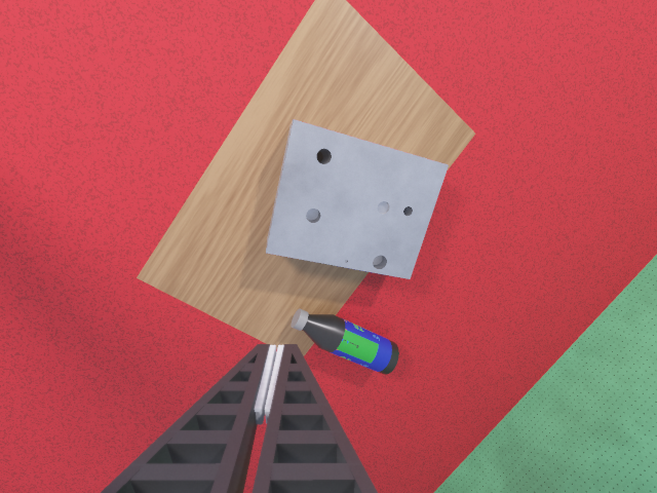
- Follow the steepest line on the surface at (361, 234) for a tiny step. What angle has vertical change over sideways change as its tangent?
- 0°
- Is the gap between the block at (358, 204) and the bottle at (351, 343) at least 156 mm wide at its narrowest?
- No
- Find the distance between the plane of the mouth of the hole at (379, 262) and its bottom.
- 17 mm
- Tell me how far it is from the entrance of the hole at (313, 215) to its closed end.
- 18 mm
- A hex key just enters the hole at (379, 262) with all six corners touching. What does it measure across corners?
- 20 mm
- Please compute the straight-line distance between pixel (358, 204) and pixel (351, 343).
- 211 mm
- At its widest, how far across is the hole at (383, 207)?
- 16 mm
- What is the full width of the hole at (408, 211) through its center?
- 12 mm
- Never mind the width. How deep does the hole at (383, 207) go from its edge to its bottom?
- 6 mm
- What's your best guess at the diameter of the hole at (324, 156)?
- 18 mm
